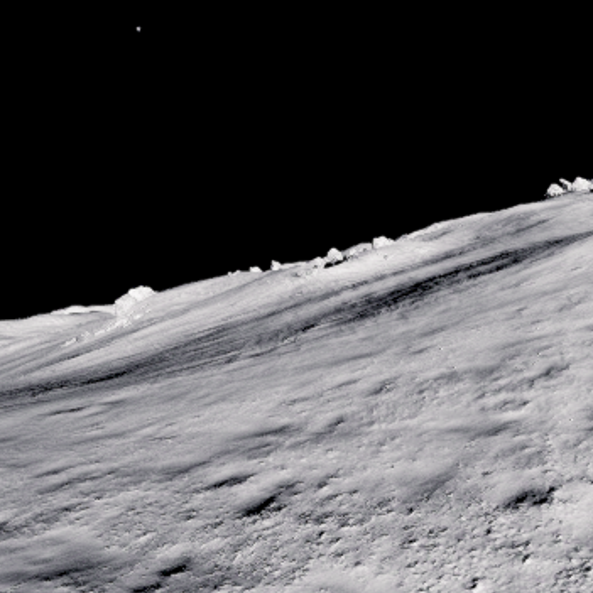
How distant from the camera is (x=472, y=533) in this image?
18.1 ft

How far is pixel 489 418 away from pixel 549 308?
6.29 m

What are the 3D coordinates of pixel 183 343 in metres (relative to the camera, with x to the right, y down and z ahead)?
(-7.03, 3.01, 34.58)

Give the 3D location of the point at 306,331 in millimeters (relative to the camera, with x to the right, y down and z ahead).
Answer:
(450, 1389, 20924)

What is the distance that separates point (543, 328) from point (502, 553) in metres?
7.74

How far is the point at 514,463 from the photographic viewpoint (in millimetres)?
6663

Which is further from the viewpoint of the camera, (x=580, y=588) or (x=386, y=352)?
(x=386, y=352)

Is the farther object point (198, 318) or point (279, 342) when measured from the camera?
point (198, 318)

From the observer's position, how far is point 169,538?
6.78 metres

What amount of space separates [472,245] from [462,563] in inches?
1792

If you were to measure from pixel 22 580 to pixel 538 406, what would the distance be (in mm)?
7163

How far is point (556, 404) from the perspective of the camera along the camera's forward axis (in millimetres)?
8029

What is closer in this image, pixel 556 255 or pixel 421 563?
pixel 421 563

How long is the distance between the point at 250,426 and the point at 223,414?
1.27m

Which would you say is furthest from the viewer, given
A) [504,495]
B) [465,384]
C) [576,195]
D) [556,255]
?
[576,195]

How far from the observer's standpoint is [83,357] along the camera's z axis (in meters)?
44.5

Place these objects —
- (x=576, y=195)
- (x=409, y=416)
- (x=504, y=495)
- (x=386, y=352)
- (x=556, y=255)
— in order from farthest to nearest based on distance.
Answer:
(x=576, y=195)
(x=556, y=255)
(x=386, y=352)
(x=409, y=416)
(x=504, y=495)

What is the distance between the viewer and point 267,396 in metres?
12.0

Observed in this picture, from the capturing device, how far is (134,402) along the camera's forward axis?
49.2 ft

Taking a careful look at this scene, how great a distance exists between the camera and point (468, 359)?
36.4ft

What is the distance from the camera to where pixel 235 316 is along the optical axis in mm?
42115

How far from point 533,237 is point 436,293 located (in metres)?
24.7

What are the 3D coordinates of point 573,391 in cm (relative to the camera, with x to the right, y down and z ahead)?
(438, 150, 833)
